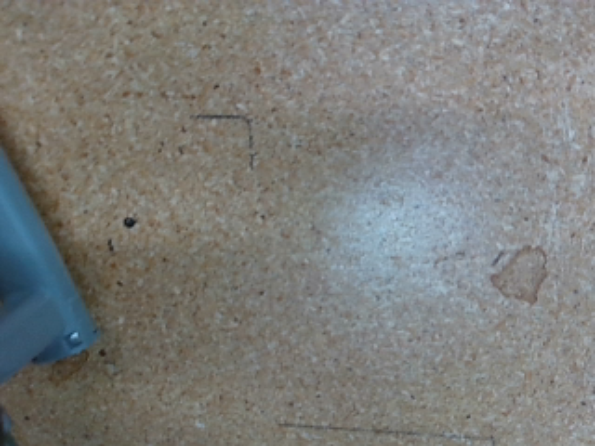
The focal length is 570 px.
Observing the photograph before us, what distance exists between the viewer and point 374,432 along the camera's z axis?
0.643ft

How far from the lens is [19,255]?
158 mm

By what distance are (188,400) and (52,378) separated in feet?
0.159

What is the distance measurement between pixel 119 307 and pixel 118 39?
8.5 cm

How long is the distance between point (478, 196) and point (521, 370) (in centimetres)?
6.1

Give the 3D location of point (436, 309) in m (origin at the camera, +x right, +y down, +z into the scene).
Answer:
(0.040, 0.027, 0.178)

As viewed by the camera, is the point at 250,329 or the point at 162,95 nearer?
the point at 162,95

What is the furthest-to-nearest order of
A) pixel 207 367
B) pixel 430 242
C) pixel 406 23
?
pixel 207 367, pixel 430 242, pixel 406 23

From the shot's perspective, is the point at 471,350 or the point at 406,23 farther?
the point at 471,350

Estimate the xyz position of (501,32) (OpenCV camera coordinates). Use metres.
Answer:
(0.050, -0.049, 0.149)

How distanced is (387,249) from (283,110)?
0.171ft

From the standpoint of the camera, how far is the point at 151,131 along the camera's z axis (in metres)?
0.167

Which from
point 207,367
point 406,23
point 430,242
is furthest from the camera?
point 207,367

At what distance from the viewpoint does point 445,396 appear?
18.8 cm

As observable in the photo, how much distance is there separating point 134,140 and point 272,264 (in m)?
0.056

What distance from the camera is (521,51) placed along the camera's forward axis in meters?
0.150

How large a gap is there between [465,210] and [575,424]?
83mm

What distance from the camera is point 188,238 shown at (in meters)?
0.178

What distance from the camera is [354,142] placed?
0.533ft

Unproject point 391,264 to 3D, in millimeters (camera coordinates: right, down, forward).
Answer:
(26, 13, 175)

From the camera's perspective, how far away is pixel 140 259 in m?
0.182

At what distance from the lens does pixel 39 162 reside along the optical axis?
174mm
